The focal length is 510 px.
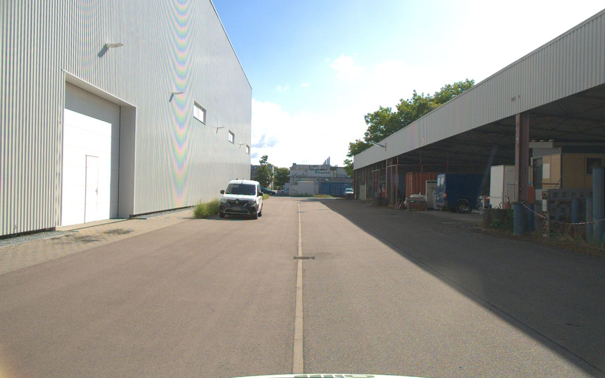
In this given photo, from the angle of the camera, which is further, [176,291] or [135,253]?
[135,253]

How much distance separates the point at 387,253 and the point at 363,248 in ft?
3.79

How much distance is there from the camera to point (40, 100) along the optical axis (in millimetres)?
13225

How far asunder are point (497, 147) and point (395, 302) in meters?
36.4

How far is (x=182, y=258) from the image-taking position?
426 inches

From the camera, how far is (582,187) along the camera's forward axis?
1616cm

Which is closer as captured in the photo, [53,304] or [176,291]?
[53,304]

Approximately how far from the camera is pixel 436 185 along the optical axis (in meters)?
34.9

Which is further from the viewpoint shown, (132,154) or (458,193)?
(458,193)

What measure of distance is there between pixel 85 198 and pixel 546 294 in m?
15.3

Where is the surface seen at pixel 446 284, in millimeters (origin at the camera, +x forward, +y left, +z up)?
(8147, -2233, -1503)

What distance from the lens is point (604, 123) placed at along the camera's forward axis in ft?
88.7

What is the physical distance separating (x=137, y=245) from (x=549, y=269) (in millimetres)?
9148

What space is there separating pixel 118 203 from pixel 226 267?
12611 millimetres

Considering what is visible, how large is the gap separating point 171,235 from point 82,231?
267 centimetres

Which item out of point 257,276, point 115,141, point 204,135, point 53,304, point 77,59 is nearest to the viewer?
point 53,304

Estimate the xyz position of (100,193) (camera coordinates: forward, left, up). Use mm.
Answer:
(18932, 7707, -254)

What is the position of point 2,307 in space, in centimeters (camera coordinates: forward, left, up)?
(599, 360, -137)

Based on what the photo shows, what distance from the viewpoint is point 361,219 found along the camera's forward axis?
24.6m

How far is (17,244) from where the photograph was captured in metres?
11.4

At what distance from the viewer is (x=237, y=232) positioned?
1747cm

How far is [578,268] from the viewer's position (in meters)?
9.35

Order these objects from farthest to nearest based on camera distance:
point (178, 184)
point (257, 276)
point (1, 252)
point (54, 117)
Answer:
1. point (178, 184)
2. point (54, 117)
3. point (1, 252)
4. point (257, 276)
